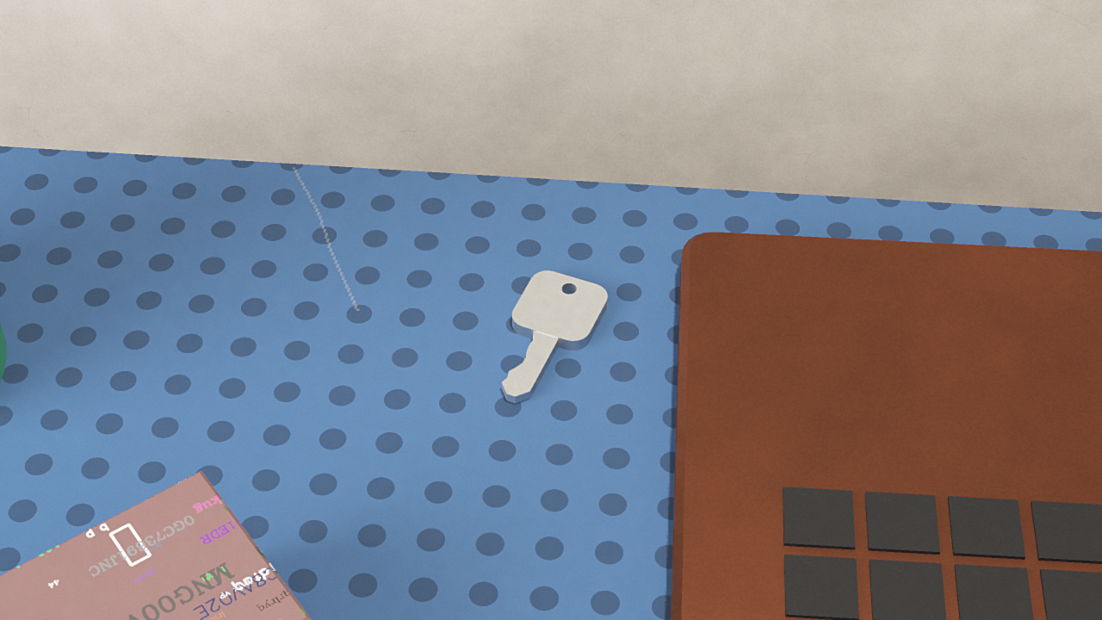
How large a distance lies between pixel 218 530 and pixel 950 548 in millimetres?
163

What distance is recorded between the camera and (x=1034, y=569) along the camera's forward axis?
1.341 feet

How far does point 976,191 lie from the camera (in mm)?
695

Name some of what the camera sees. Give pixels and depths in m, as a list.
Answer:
- key [552,325]: 0.470 m

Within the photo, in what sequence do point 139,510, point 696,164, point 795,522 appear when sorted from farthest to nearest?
point 696,164
point 795,522
point 139,510

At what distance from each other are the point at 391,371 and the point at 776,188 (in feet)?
0.909

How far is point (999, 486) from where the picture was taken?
16.71 inches

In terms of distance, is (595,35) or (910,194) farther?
(910,194)

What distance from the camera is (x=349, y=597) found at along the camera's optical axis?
16.47 inches

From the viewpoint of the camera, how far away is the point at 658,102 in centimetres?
67.6

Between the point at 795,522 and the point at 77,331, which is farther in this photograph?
the point at 77,331

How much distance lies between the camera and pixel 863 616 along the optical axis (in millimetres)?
400

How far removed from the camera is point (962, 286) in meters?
0.468

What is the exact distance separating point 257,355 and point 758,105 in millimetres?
269

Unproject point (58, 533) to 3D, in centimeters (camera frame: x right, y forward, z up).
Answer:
(-11.6, 43.0, -5.3)

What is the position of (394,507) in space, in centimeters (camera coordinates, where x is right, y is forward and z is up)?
(-3.7, 43.6, -4.7)

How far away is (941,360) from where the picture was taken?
451mm

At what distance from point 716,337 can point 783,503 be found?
0.053m
